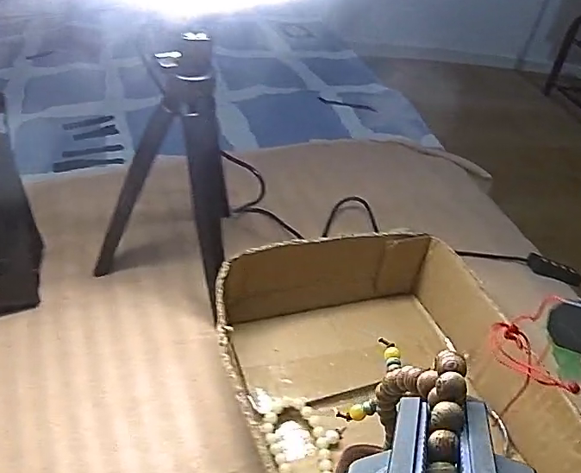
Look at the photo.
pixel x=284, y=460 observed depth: 30.1 centimetres.
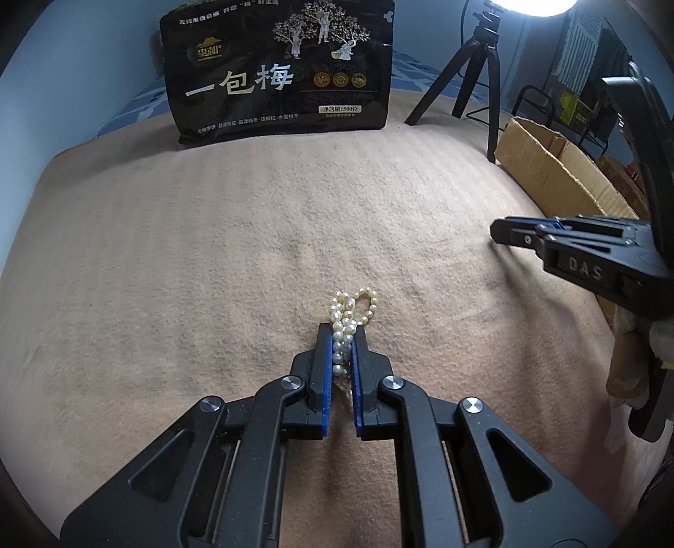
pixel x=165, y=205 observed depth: 17.1 centimetres.
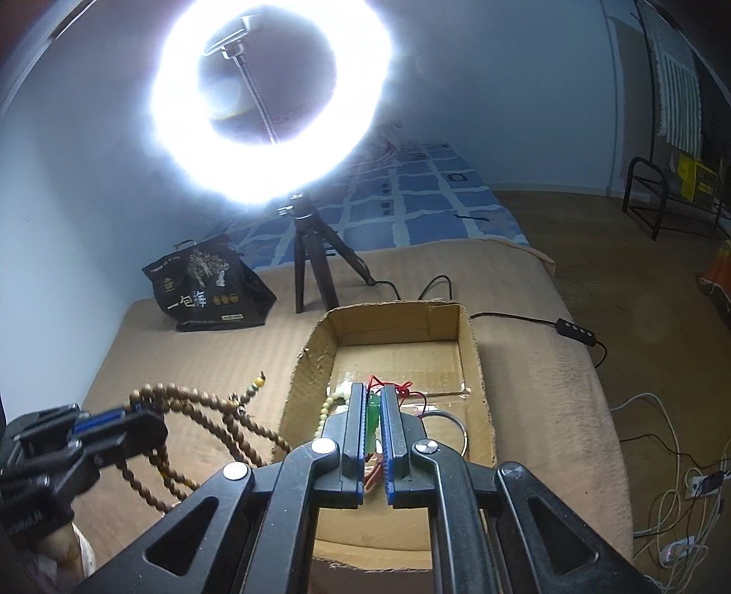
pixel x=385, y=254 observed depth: 51.6 centimetres.
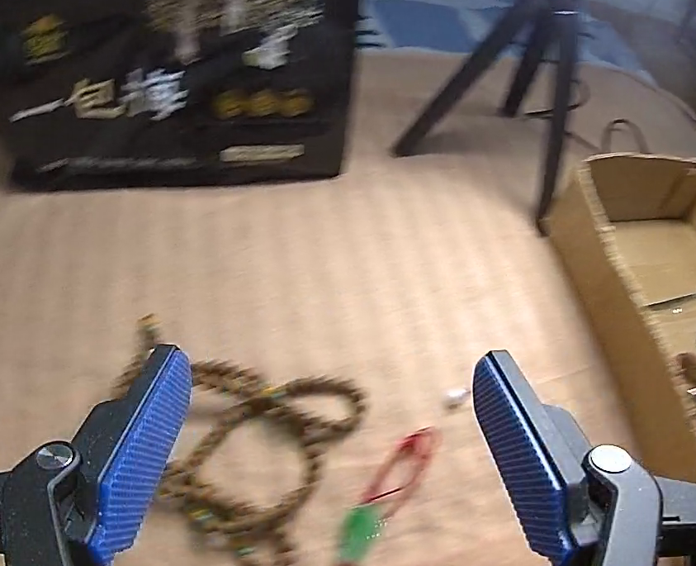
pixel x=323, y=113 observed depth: 30.6 centimetres.
